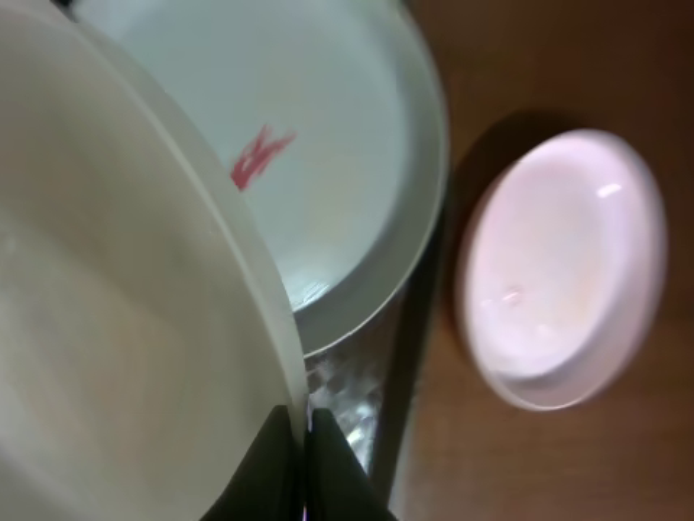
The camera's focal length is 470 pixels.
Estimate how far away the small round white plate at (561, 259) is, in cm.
31.1
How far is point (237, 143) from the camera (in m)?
0.23
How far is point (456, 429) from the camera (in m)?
0.32
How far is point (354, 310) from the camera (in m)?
0.27
